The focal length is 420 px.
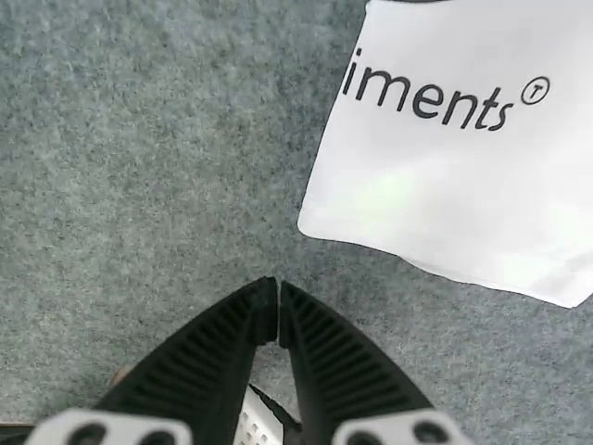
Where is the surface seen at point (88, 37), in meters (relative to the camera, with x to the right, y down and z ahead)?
(-0.099, -0.085, 0.191)

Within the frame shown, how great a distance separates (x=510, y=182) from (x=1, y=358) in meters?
0.31

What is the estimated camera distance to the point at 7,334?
10.05 inches

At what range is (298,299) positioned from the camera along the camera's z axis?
4.90 inches

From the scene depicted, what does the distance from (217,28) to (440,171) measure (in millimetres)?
118

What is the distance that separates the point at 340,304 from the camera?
0.25 m

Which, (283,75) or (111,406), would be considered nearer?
(111,406)

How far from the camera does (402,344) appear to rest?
0.26 m

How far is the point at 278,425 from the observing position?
270 mm

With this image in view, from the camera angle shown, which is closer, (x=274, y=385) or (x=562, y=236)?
(x=562, y=236)

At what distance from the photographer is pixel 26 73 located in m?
0.20

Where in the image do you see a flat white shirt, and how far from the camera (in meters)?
(463, 185), 0.180 meters

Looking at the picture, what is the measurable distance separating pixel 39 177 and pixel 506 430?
326 millimetres

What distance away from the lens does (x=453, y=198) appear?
0.597 ft

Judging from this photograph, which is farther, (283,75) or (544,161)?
(283,75)

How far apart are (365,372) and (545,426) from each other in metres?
0.26

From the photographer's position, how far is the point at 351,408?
8.3 centimetres

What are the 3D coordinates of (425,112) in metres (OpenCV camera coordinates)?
(0.048, -0.044, 0.166)
